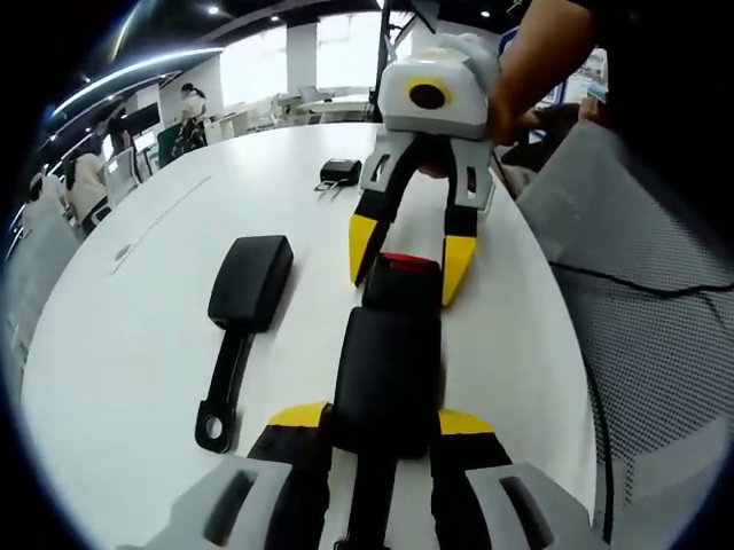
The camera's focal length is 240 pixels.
Input: Which one's further back, the surface at <240, 115> or the surface at <345, 287>?
A: the surface at <240, 115>
B: the surface at <345, 287>
Output: A
Input: Along the viewing direction, how far away is the surface at <334, 237>?
A: 35 millimetres
B: 118 millimetres
C: 64 millimetres
D: 219 millimetres
Output: D
Input: The surface at <345, 287> from the surface at <460, 110>, distance?
A: 347 millimetres
B: 154 millimetres
C: 231 millimetres
Output: B
Input: What depth does the camera see the surface at <200, 403> at?
A: 107 millimetres
B: 165 millimetres
C: 255 millimetres
Output: A
Input: How far from the surface at <526, 339> is the surface at <240, 115>?
A: 11598 millimetres
B: 4865 millimetres
C: 7512 millimetres
D: 3151 millimetres
Output: B
